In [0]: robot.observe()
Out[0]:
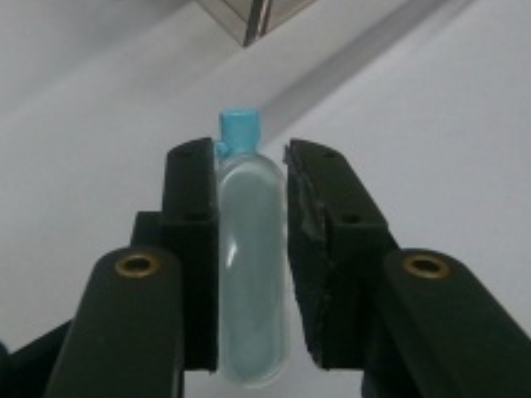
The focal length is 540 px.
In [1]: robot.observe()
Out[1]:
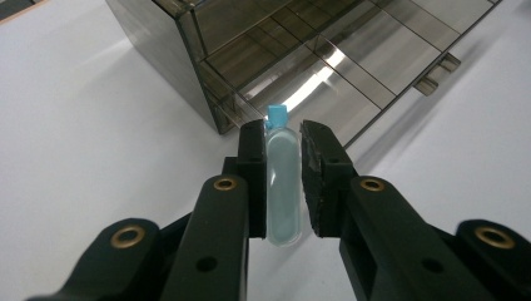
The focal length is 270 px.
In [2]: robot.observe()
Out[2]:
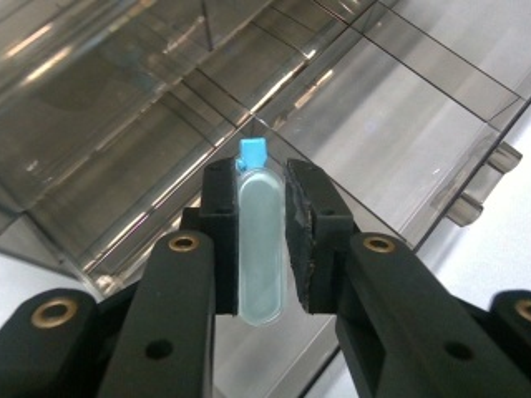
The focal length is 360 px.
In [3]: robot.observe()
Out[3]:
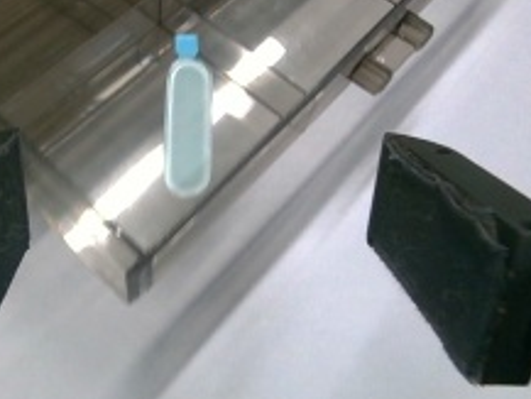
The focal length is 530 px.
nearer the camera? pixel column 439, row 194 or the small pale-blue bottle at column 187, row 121 Pixel column 439, row 194
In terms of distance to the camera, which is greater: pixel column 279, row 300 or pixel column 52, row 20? Pixel column 52, row 20
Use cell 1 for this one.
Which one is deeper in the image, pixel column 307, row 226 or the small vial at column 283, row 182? Pixel column 307, row 226
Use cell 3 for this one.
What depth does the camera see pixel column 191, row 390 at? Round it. 7 inches
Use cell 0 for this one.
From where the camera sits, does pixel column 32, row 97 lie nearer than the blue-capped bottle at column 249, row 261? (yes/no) No
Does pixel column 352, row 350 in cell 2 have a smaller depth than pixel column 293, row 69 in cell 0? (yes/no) Yes
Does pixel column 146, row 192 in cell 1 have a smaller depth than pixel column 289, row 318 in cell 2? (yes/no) No
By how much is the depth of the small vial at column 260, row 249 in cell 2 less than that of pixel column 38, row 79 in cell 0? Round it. 4 inches
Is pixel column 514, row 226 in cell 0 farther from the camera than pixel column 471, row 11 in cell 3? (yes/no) No
